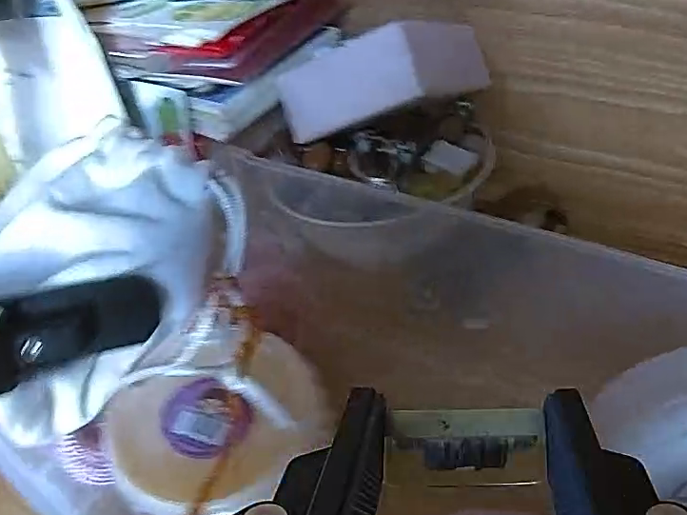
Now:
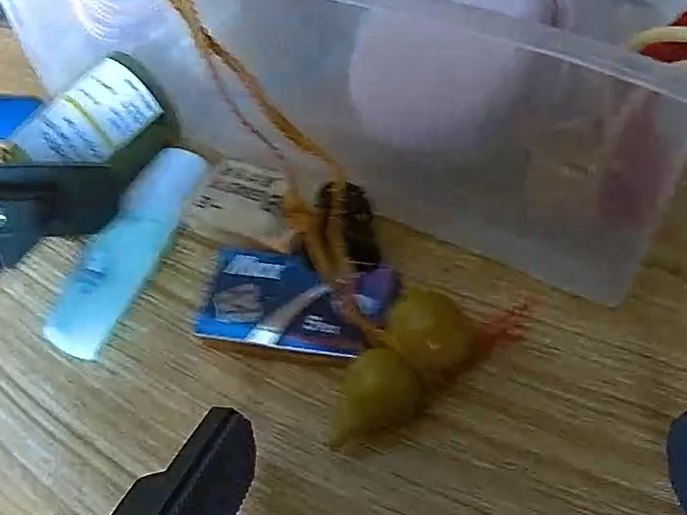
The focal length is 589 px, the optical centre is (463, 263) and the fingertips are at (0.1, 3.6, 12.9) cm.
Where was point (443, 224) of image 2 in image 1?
out of view
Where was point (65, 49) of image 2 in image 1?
[43, 482]
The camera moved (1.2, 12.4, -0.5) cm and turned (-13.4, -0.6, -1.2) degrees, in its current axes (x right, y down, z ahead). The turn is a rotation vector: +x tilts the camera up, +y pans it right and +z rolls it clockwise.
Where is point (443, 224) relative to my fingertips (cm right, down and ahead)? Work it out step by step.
Match in image 1: out of view, so can't triangulate
Depth ≈ 15.3 cm
Right of the camera = (x − centre x) × depth ÷ focal length = (443 − 463) × 15.3 ÷ 589 = -0.5 cm
Down from the camera = (y − centre y) × depth ÷ focal length = (224 − 263) × 15.3 ÷ 589 = -1.0 cm
Offset = (right, down, depth) − fingertips = (-0.5, -1.0, 15.3) − (0.1, 3.6, 12.9) = (-0.6, -4.6, 2.4) cm
Between the fingers? no
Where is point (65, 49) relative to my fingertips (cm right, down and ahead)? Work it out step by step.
Match in image 1: (43, 482)
Lens distortion: too large to triangulate
Depth ≈ 17.9 cm
Right of the camera ≈ -15.5 cm
Down from the camera ≈ -8.3 cm
Offset = (right, down, depth) − fingertips = (-15.5, -8.3, 17.9) − (0.1, 3.6, 12.9) = (-15.6, -11.9, 5.0) cm
Between the fingers? no
